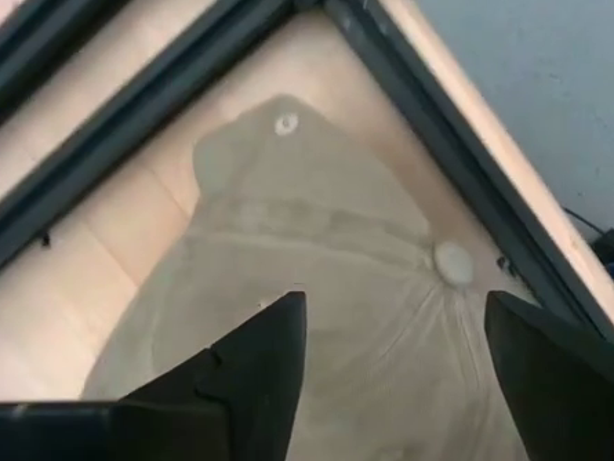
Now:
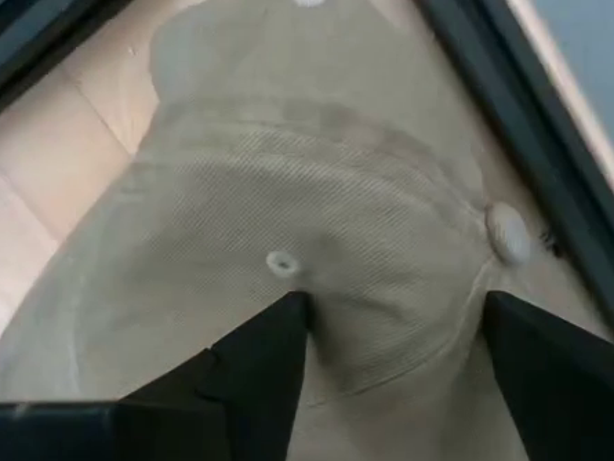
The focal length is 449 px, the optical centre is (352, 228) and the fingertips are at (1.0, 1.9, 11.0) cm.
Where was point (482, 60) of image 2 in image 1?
[438, 139]
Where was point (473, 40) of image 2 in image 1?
[430, 126]
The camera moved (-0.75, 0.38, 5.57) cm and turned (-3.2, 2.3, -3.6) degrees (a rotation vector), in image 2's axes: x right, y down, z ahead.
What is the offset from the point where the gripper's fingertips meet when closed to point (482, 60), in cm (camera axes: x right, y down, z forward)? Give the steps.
Match in image 1: (438, 139)
Lens distortion: small
Without the rotation = (438, 139) rotated by (3.2, -2.3, 3.6) degrees = (427, 118)
Disparity in y = 118 - 60 = 58 px
Pixels from centre = 118 - 228 = -110 px
Depth = (focal length * move down - pixels from centre * move ahead) / disparity = (449 * 0.38 - (-110) * 5.57) / 58 = (170.62 - (-612.7)) / 58 = 783.32 / 58 = 13.5 cm
Right of the camera = (x - centre x) * depth / focal length = (482 - 352) * 13.5 / 449 = 3.9 cm
Down from the camera = (y - centre y) * depth / focal length = (60 - 228) * 13.5 / 449 = -5.1 cm
Offset = (right, down, depth) - fingertips = (3.9, -5.1, 13.5) - (1.0, 1.9, 11.0) = (2.9, -7.0, 2.5) cm
Between the fingers? no
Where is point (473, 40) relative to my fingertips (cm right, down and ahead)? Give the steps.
Match in image 1: (430, 126)
Lens distortion: small
Without the rotation = (430, 126) rotated by (3.2, -2.3, 3.6) degrees = (420, 105)
Disparity in y = 105 - 40 = 65 px
Pixels from centre = 105 - 228 = -123 px
Depth = (focal length * move down - pixels from centre * move ahead) / disparity = (449 * 0.38 - (-123) * 5.57) / 65 = (170.62 - (-685.11)) / 65 = 855.73 / 65 = 13.2 cm
Right of the camera = (x - centre x) * depth / focal length = (473 - 352) * 13.2 / 449 = 3.6 cm
Down from the camera = (y - centre y) * depth / focal length = (40 - 228) * 13.2 / 449 = -5.5 cm
Offset = (right, down, depth) - fingertips = (3.6, -5.5, 13.2) - (1.0, 1.9, 11.0) = (2.6, -7.4, 2.2) cm
Between the fingers? no
